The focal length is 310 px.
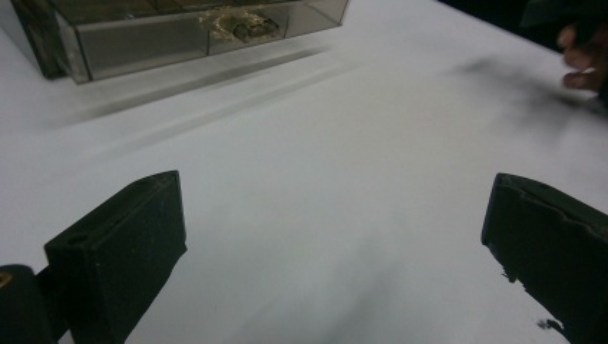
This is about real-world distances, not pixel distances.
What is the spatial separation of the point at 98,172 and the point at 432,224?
19.5cm

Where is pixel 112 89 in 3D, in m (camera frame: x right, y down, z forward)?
(-0.134, -0.058, 0.217)

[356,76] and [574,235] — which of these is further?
[356,76]

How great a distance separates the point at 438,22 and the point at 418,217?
16.02 inches

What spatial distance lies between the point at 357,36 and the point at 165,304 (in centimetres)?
34.9

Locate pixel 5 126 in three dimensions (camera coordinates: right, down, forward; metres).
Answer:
(-0.170, -0.026, 0.175)

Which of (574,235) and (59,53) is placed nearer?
(574,235)

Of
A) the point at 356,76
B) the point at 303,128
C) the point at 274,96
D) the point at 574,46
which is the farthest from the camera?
the point at 574,46

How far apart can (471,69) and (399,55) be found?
92 mm

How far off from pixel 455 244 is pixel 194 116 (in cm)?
18.7

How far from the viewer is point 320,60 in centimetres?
31.0

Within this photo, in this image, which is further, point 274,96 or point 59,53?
point 274,96

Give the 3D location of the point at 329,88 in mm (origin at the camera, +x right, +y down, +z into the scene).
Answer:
(22, -75, 277)

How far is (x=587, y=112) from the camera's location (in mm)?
355

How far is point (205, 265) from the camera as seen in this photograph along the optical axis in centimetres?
14.5

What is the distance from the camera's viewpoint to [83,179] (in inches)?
6.41

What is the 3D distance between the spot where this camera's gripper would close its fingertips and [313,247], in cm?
5.9

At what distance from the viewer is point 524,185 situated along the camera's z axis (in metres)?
0.077

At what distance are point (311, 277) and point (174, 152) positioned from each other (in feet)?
0.362

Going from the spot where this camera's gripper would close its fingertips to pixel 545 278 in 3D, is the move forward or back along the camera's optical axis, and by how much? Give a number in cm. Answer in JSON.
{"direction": "back", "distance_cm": 4.5}

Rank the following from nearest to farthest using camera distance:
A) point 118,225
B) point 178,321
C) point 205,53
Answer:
point 118,225 < point 178,321 < point 205,53

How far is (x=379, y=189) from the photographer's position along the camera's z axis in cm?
20.2

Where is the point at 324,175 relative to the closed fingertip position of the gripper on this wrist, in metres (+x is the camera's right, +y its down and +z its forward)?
(0.004, -0.005, 0.088)

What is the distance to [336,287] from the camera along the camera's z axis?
0.151 meters

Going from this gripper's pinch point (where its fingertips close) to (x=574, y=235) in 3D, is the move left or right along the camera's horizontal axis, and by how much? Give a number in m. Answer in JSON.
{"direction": "right", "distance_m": 0.045}

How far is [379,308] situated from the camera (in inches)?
5.82

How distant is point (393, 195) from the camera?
20.1 cm
